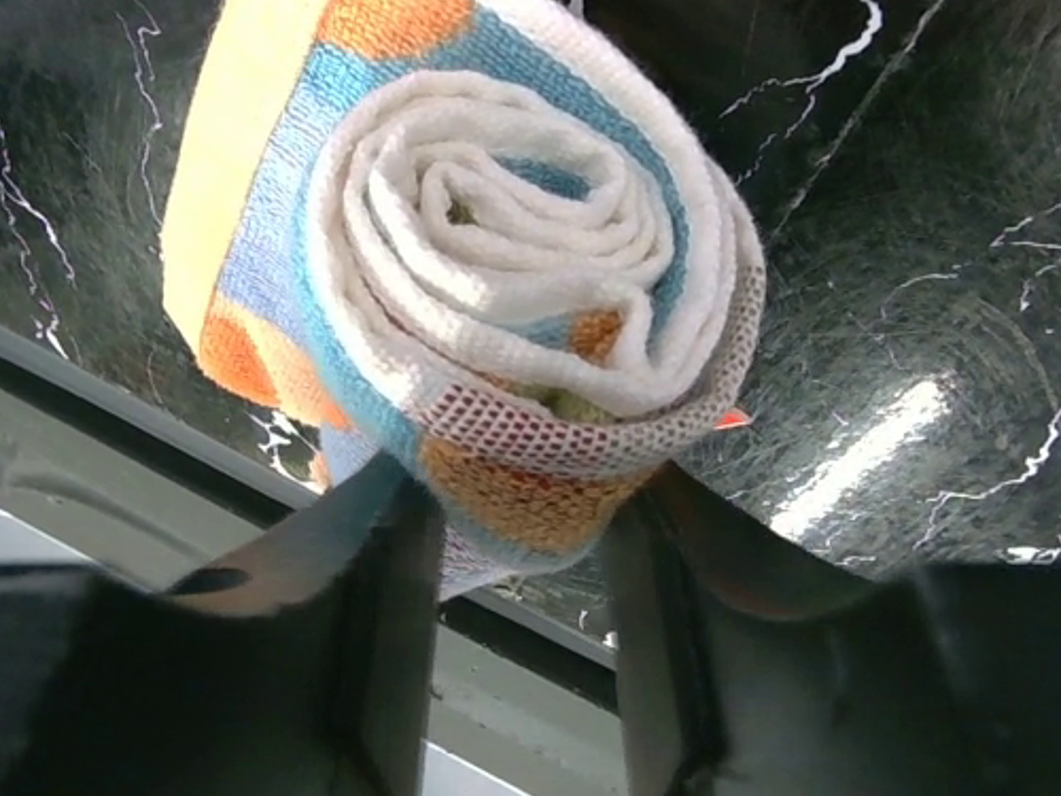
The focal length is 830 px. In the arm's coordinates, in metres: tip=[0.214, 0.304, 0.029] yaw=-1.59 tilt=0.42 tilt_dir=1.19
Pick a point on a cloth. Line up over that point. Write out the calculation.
Cloth: at (453, 245)
Going straight down, the gripper lands at: (565, 339)
Offset right in the picture ≈ 0.001 m
Offset up in the picture ≈ 0.053 m
Picture right, in the arm's axes = (cos(yaw), sin(yaw)) = (cos(-1.59), sin(-1.59)) = (-0.019, -1.000)
Picture up, in the arm's axes = (-sin(yaw), cos(yaw)) = (1.000, -0.019)
Move = offset right × picture right + offset up × picture up = 0.001 × (-0.019, -1.000) + 0.053 × (1.000, -0.019) = (0.053, -0.002) m
New position = tip + move = (0.214, 0.304) + (0.053, -0.002) = (0.267, 0.302) m
Distance to move = √(0.053² + (-0.002)²) = 0.053 m
Lined up already (within 0.02 m)? 0.053 ≥ 0.02, so no
